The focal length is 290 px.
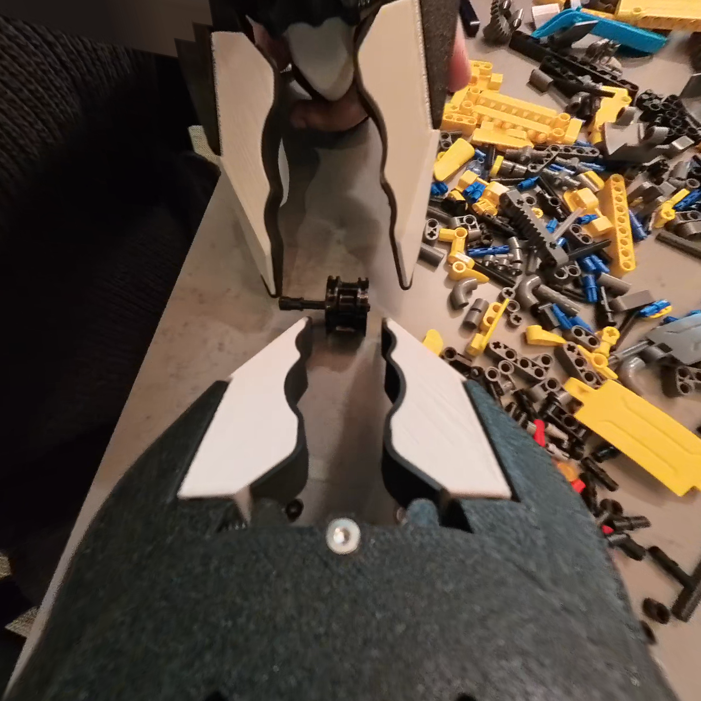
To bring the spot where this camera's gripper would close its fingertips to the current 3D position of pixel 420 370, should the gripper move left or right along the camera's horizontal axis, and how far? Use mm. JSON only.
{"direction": "right", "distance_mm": 24}

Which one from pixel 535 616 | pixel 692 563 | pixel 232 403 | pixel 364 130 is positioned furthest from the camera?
pixel 364 130

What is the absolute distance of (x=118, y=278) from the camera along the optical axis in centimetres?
18.5

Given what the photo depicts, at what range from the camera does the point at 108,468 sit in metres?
0.143

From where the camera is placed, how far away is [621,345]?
0.159m

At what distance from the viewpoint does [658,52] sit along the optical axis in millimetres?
235

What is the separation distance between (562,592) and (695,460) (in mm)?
139

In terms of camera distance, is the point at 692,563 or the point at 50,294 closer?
the point at 692,563

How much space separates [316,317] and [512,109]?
20.8 cm

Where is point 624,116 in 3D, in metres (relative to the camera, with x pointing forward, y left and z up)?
(0.191, -0.178, 0.152)

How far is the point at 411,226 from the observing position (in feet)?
0.430

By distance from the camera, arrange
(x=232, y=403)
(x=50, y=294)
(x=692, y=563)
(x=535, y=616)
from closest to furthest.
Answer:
(x=535, y=616) < (x=232, y=403) < (x=692, y=563) < (x=50, y=294)

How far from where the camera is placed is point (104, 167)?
0.550 ft

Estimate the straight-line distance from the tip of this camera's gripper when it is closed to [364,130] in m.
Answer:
0.157

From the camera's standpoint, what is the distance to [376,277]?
175 millimetres

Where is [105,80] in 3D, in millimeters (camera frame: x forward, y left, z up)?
(151, 126, 139)

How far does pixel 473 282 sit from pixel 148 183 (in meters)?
0.228

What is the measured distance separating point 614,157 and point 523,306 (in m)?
0.122

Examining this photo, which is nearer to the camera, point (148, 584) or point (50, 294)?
point (148, 584)

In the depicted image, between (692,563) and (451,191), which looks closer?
(692,563)

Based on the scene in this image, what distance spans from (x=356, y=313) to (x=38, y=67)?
0.537ft

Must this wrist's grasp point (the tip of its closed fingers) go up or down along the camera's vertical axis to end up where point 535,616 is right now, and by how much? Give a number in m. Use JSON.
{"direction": "down", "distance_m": 0.053}

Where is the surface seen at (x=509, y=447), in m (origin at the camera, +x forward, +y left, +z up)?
(0.073, -0.040, -0.024)

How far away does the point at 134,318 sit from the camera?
0.192m

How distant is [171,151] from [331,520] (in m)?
0.298

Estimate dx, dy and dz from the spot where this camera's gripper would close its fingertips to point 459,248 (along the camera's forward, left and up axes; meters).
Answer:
(0.020, -0.064, 0.046)

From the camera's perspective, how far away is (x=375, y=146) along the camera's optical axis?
0.681 feet
